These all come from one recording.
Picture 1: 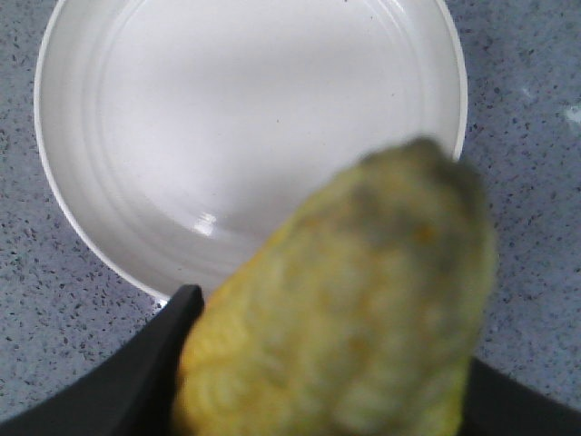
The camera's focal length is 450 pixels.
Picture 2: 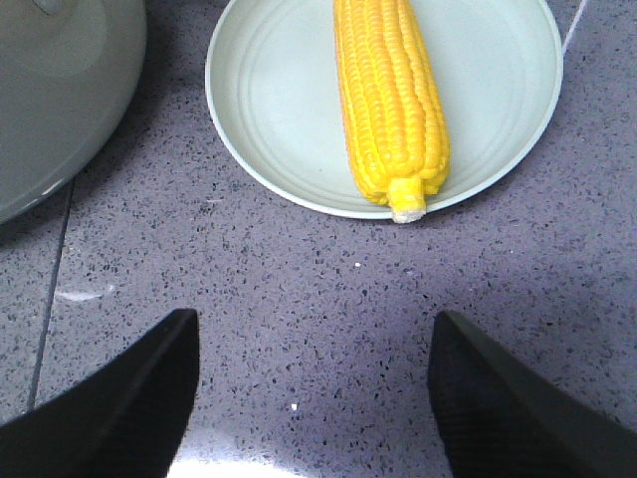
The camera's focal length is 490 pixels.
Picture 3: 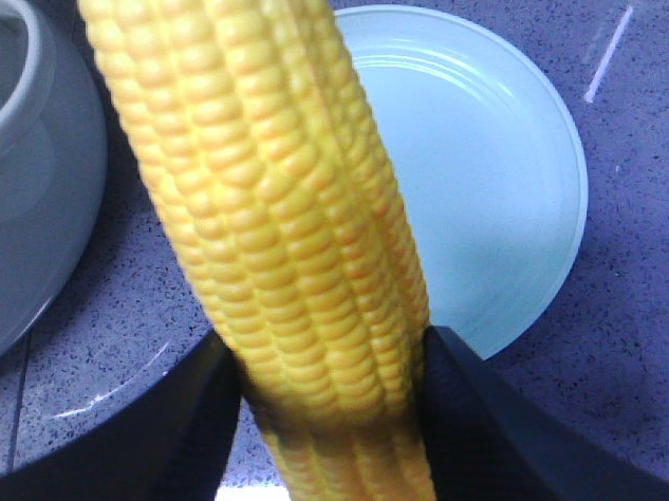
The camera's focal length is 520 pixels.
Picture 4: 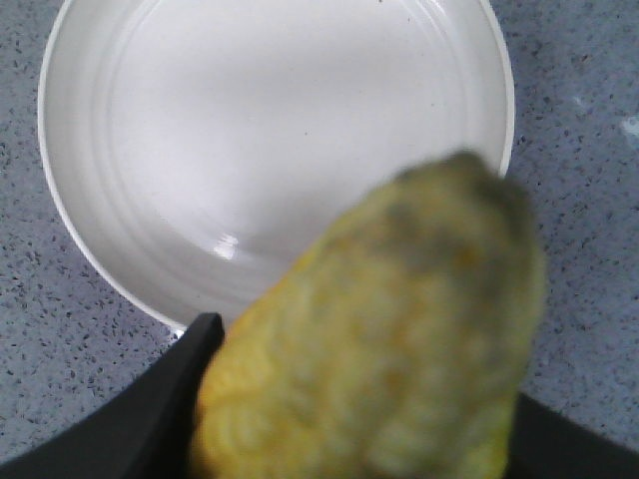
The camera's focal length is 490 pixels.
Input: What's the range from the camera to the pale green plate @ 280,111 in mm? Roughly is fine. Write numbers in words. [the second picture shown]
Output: two hundred eighty-nine millimetres
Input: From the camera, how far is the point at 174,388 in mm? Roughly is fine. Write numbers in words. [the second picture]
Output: one hundred millimetres
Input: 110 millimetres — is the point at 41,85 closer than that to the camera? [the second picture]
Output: no
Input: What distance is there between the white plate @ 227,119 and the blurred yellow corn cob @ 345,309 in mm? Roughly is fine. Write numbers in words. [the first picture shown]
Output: one hundred sixty-three millimetres
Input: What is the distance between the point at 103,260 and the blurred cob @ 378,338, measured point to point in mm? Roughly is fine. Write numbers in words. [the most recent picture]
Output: one hundred seventy-one millimetres
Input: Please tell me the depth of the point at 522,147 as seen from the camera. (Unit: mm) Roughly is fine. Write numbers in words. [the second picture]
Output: two hundred forty-seven millimetres
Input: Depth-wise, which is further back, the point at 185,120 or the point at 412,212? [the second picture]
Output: the point at 185,120
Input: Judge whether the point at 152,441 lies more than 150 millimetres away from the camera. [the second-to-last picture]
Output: no
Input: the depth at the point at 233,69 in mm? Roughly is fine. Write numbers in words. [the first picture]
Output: two hundred twenty-one millimetres
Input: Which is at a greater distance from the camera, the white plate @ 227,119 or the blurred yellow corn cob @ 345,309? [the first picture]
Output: the white plate
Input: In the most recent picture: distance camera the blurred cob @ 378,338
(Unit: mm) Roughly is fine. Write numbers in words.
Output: seventy millimetres
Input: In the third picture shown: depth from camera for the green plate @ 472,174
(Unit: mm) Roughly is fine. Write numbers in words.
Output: two hundred sixty-one millimetres
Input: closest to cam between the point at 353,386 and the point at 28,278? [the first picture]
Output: the point at 353,386
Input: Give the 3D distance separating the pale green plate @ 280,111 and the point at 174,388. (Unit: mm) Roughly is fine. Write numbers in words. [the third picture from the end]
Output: two hundred fourteen millimetres
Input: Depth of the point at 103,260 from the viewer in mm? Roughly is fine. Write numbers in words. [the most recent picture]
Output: two hundred eleven millimetres
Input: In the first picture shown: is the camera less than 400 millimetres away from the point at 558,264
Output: yes
